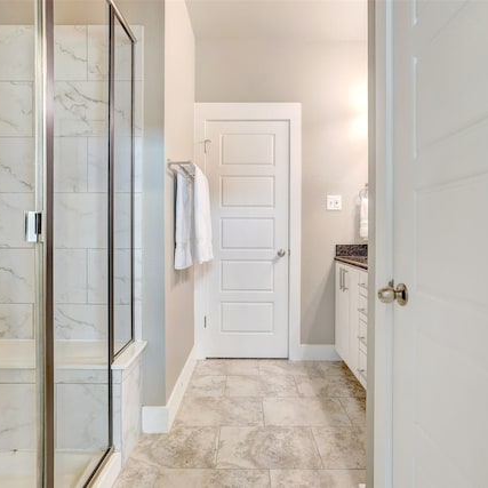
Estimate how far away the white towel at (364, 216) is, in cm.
279.3
